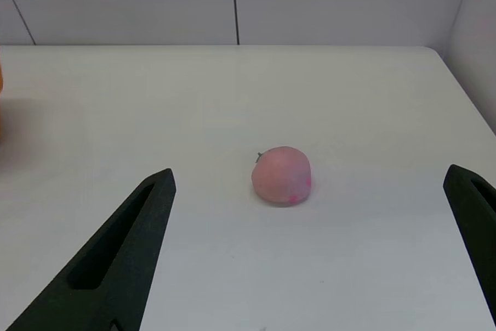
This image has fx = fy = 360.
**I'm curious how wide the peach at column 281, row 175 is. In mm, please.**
61 millimeters

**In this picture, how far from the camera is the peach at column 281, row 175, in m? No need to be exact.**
0.34 meters

